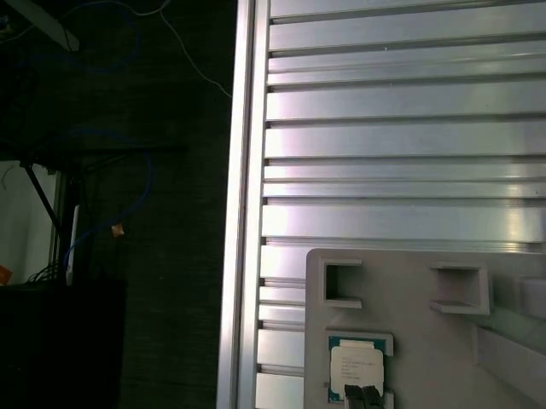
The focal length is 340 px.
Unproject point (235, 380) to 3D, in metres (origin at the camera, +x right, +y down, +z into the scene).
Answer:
(-0.036, 0.162, 0.317)

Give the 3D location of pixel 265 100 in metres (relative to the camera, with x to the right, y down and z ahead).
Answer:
(-0.007, -0.108, 0.334)

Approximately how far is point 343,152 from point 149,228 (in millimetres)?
1104

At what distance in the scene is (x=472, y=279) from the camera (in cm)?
29.9

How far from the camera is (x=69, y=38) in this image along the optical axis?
1388mm

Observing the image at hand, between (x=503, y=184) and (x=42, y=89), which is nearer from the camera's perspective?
(x=503, y=184)

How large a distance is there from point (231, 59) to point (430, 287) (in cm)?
126.8

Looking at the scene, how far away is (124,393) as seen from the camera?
1.243m

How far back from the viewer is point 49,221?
1184 mm

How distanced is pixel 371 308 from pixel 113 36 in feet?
4.975

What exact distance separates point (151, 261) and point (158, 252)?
41 mm

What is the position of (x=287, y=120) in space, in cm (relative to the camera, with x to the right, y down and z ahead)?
(1.3, -8.7, 33.1)

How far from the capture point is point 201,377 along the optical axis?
1.222 metres

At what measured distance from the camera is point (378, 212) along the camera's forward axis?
31.7 centimetres

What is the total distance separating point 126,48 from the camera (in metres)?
1.357

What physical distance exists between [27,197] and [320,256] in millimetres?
1277

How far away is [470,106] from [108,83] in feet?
4.592

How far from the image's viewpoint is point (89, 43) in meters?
1.370

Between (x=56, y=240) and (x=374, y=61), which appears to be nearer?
(x=374, y=61)

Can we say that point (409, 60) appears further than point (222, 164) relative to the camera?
No

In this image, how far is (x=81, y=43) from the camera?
1373mm
